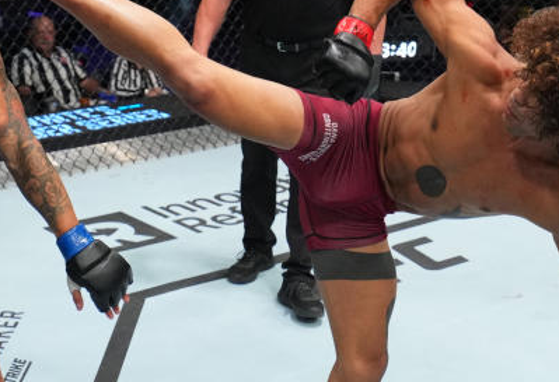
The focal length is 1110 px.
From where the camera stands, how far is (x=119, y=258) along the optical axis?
2.25 metres

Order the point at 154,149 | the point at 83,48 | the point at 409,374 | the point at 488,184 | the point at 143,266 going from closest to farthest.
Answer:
the point at 488,184 → the point at 409,374 → the point at 143,266 → the point at 154,149 → the point at 83,48

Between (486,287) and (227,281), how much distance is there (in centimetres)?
93

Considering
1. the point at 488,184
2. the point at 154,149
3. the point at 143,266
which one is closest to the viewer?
the point at 488,184

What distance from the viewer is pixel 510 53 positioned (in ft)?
7.80

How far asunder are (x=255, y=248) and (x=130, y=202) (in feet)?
3.04

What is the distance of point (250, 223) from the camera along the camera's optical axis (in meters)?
4.10

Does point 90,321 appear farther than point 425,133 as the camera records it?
Yes

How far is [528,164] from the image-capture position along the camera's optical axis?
2.07 metres

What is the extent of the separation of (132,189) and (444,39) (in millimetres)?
2905

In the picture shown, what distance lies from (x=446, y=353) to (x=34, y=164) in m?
1.76

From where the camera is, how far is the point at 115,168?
17.3 ft

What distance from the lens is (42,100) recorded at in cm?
580

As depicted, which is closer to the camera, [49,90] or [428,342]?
[428,342]

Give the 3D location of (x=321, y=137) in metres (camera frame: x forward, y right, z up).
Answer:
(2.22, 0.08, 0.11)

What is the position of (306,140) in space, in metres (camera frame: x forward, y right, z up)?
(2.22, 0.05, 0.10)

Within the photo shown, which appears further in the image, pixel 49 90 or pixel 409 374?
pixel 49 90

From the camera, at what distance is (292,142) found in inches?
86.3

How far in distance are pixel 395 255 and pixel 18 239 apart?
4.86ft

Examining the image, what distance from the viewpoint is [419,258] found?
14.1 feet

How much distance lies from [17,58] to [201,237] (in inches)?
74.1

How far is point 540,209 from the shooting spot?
6.88ft

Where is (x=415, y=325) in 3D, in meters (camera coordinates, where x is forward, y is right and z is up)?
(3.75, 0.45, -0.45)
